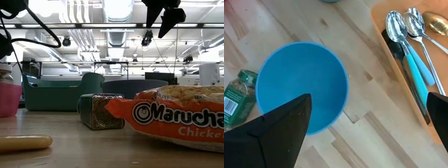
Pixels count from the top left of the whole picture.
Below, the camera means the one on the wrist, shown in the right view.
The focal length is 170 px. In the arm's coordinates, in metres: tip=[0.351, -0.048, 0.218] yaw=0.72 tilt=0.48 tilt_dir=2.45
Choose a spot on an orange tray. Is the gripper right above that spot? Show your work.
Orange tray: pixel (436, 59)
Where the gripper would land: (372, 95)
Gap right in the image ≈ 0.128 m
Gap up in the image ≈ 0.072 m
Image right, in the arm's axes = (cos(yaw), sin(yaw)) = (cos(0.72), sin(0.72)) = (0.752, 0.659)
Image up, in the arm's axes = (-sin(yaw), cos(yaw)) = (-0.659, 0.752)
Move = gap right * image right + gap up * image up = 0.128 * (0.752, 0.659) + 0.072 * (-0.659, 0.752) = (0.049, 0.138) m
Goal = tip + move = (0.351, -0.048) + (0.049, 0.138) = (0.400, 0.090) m
Length of the move = sqrt(0.049^2 + 0.138^2) = 0.146 m
Lined up (within 0.02 m)? 0.146 >= 0.02, so no
